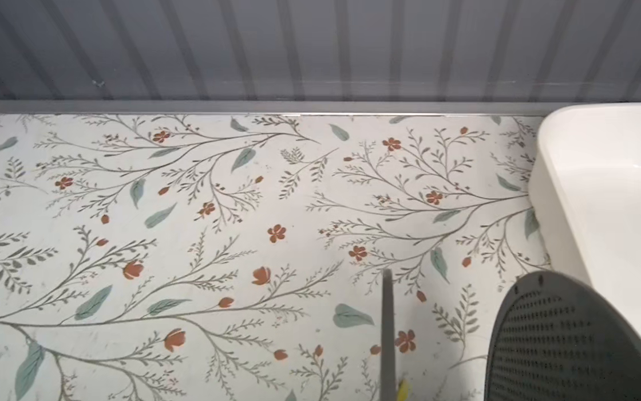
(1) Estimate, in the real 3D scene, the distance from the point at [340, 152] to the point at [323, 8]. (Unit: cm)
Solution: 13.2
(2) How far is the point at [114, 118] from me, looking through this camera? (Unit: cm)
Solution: 46.0
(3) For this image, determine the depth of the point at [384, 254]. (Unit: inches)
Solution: 12.7
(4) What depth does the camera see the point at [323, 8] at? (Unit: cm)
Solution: 40.0
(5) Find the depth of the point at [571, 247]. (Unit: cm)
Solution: 24.0
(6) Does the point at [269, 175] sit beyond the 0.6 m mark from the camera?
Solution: No.
